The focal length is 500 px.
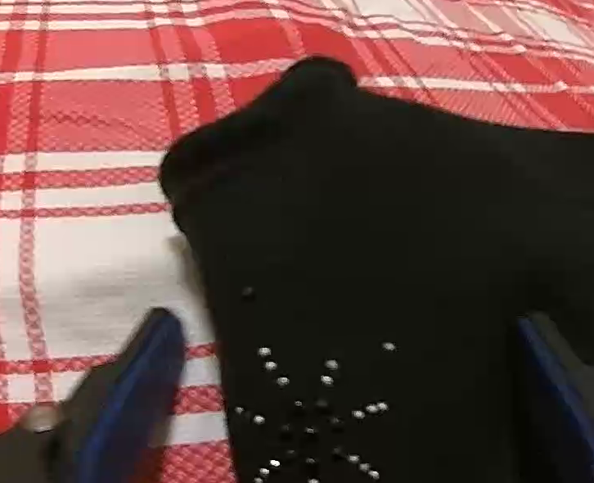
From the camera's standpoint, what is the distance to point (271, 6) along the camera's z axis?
22.2cm

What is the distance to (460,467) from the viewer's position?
0.310 feet

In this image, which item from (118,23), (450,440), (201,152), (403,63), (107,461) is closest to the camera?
(107,461)

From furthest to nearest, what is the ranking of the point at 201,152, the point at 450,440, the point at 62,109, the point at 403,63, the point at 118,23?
the point at 403,63
the point at 118,23
the point at 62,109
the point at 201,152
the point at 450,440

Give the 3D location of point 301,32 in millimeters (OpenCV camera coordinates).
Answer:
(1, -95, 215)

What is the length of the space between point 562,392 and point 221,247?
0.251ft

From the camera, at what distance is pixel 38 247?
12.2cm

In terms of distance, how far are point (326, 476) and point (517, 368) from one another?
49mm

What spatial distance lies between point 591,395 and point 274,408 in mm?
60

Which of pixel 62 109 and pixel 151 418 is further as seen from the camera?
pixel 62 109

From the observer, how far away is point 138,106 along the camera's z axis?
0.16m

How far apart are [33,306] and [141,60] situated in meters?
0.11

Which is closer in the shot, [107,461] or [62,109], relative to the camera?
[107,461]

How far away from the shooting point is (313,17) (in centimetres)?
22.8

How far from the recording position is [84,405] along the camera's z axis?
80 mm

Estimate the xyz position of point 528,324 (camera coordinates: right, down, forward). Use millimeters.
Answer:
(51, 19, 101)

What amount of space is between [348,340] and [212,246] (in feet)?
0.12

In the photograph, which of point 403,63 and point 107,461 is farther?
point 403,63

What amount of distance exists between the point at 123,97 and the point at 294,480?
13.4 centimetres

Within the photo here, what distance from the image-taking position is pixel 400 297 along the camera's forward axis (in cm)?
10.3

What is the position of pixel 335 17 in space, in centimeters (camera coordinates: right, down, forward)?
(1.8, -11.3, 23.5)

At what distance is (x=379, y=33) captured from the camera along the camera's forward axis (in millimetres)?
239

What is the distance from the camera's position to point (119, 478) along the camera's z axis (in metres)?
0.08
